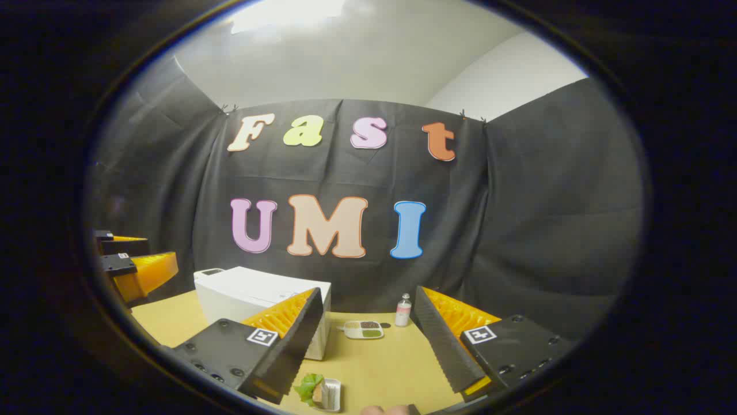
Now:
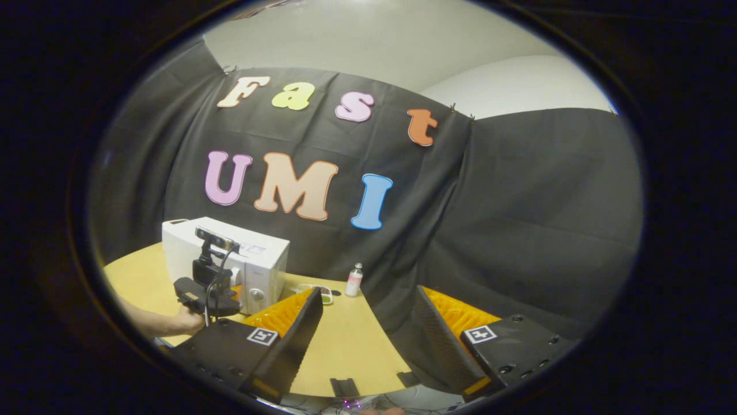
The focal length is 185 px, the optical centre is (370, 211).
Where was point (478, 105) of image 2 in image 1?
[486, 105]
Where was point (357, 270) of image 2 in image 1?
[405, 300]
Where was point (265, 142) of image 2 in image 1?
[286, 184]
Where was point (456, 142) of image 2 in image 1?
[477, 149]
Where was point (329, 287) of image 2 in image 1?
[377, 320]
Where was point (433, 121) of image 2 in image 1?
[449, 133]
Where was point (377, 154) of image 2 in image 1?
[403, 179]
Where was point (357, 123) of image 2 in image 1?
[375, 150]
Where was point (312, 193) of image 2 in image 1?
[346, 231]
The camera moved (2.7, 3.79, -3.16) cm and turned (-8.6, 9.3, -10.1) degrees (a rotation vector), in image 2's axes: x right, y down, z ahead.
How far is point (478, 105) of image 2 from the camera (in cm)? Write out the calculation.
Match in image 1: (486, 105)
Lens distortion: too large to triangulate
Depth by eye: about 106.7 cm
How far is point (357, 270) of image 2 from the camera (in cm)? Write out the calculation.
Match in image 1: (405, 300)
Lens distortion: too large to triangulate
Depth by eye: about 81.4 cm
